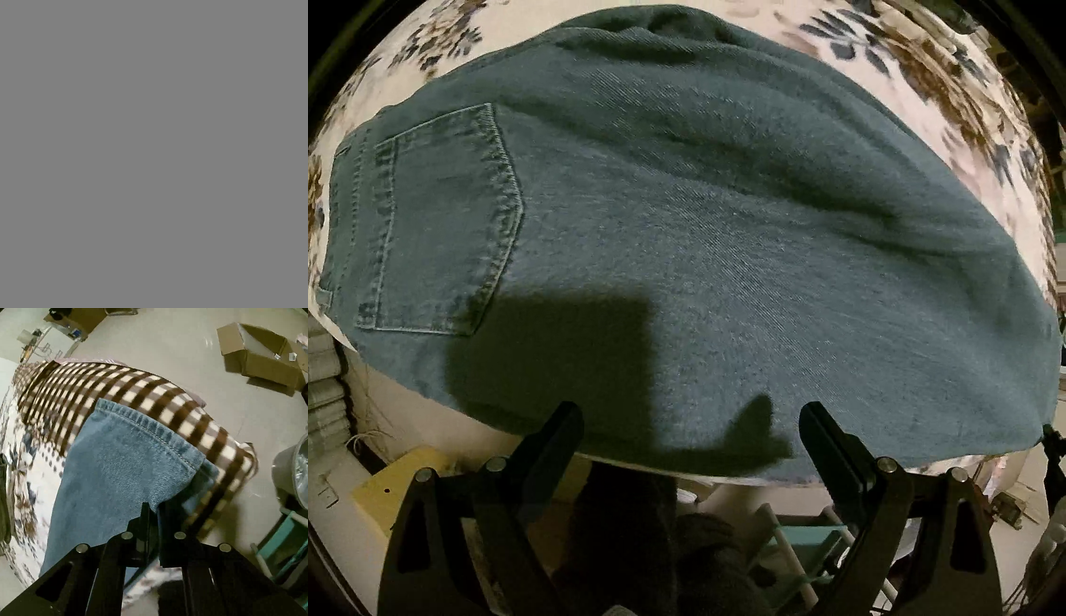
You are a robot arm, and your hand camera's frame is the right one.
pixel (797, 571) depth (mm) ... 549
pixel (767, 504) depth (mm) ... 805
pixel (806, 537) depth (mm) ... 735
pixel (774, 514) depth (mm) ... 804
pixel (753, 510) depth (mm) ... 802
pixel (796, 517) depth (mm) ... 822
